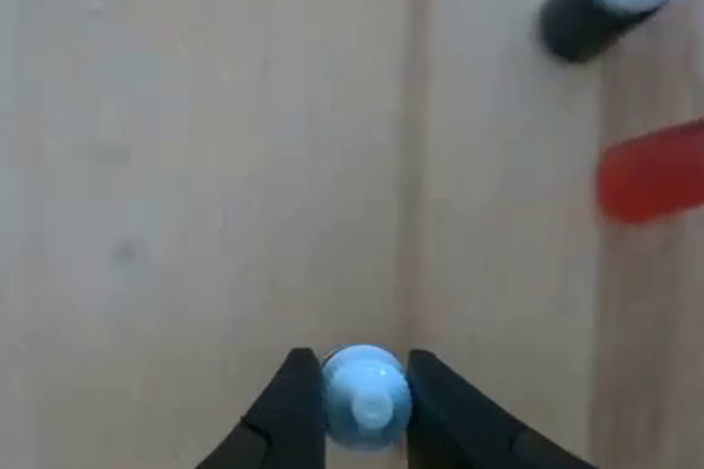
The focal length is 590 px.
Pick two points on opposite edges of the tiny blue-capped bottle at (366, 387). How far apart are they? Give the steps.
True span ≈ 1.8 cm
Edges: (366, 344), (366, 449)
Apparent span = 449 - 344 = 105 px
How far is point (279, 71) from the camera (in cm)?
13.6
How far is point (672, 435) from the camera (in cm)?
13.7
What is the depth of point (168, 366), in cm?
13.2
